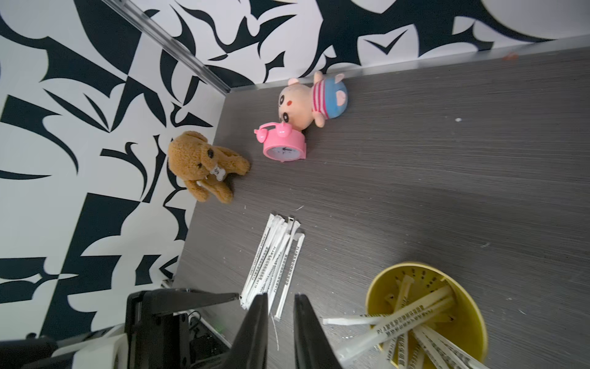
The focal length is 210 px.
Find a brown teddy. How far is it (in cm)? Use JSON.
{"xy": [203, 163], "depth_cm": 51.8}
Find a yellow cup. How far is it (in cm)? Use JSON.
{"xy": [473, 314], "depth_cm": 23.1}
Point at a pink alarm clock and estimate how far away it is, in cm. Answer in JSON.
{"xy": [283, 147], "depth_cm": 47.7}
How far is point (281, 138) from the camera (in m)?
0.470
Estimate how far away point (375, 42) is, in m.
0.442
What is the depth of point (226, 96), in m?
0.783
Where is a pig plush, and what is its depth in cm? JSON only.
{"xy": [306, 101], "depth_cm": 47.8}
